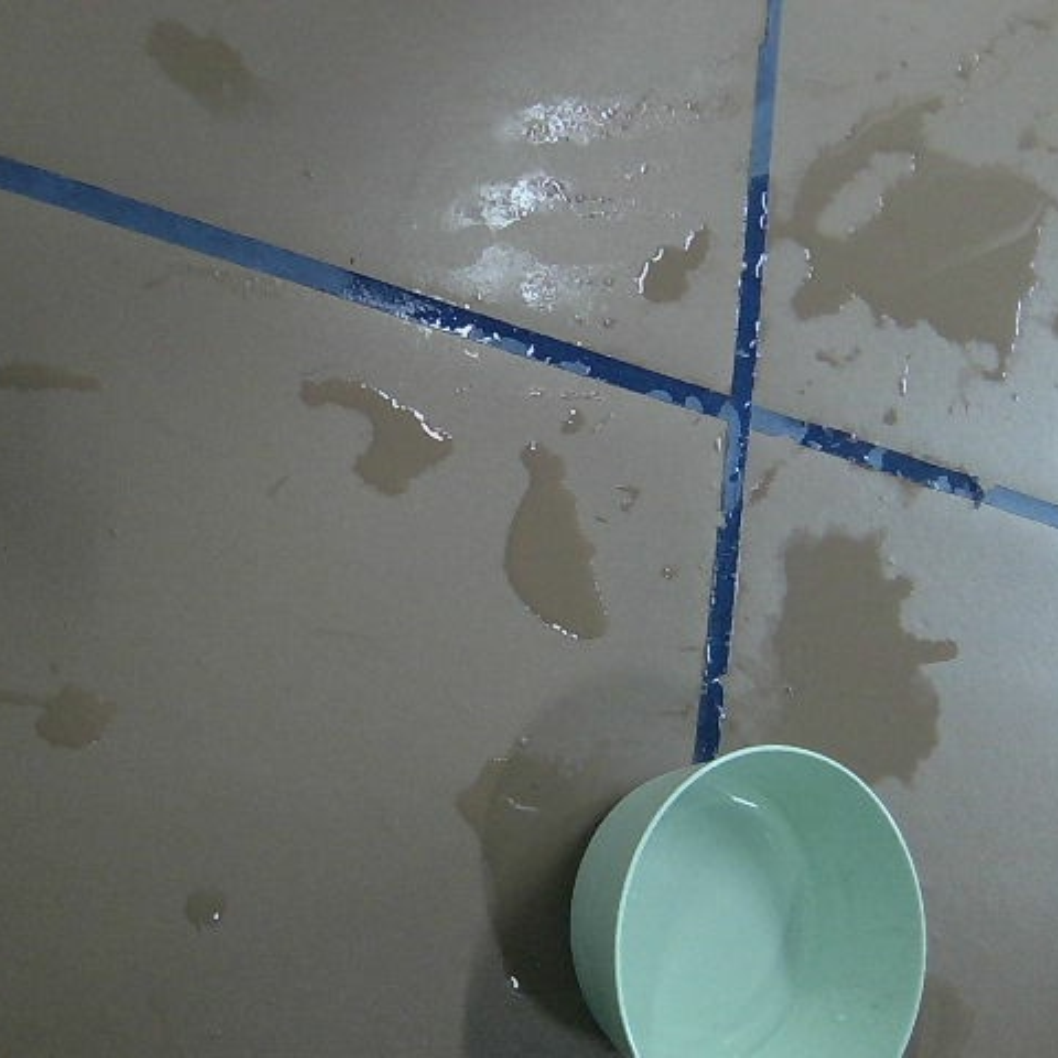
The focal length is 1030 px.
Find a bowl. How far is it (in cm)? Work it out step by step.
Location: (748, 902)
Opposite edges: (574, 901), (920, 901)
Apparent size = 920 − 574 = 346 px
Actual size ≈ 11.8 cm
Distance from the camera = focal length × actual size ÷ apparent size = 1030 × 11.8 ÷ 346 = 35.1 cm
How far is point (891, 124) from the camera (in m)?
0.439
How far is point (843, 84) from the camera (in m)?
0.431
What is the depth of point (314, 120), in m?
0.338
